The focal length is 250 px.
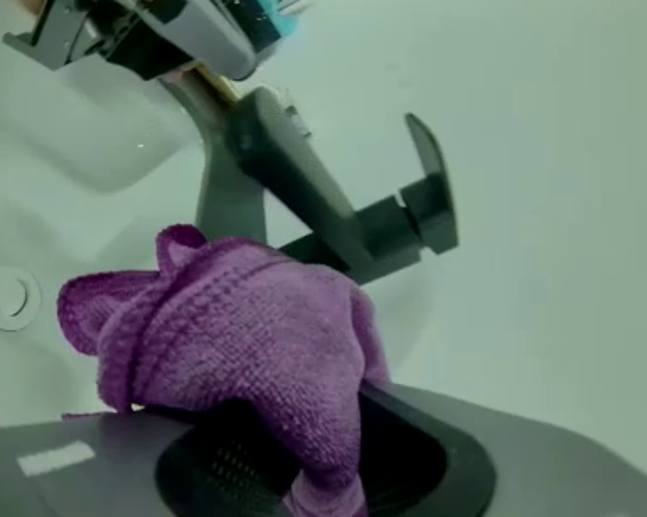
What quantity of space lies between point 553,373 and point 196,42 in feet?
1.028

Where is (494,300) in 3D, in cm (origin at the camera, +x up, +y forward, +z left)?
(-3.3, 16.8, -12.8)

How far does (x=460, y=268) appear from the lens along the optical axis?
19.0 centimetres

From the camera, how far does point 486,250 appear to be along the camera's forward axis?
0.185 meters

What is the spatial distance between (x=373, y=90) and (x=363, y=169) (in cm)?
16.9

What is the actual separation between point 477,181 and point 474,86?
6.42 inches

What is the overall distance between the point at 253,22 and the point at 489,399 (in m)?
0.940

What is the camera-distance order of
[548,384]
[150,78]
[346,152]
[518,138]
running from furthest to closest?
[346,152], [518,138], [150,78], [548,384]

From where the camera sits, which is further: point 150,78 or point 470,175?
point 470,175

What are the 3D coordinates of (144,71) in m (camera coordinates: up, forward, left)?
(0.143, 0.147, 0.141)

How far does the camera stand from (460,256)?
0.636 feet

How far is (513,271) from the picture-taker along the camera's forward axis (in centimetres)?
16.8

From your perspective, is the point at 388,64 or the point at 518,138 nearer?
the point at 518,138

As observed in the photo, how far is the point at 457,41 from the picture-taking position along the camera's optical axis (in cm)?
31.1

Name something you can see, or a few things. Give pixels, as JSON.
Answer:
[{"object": "cloth", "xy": [236, 344]}]

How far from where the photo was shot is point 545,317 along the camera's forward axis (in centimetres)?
14.5

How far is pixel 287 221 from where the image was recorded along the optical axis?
309 millimetres

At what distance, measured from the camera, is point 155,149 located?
9.14 inches
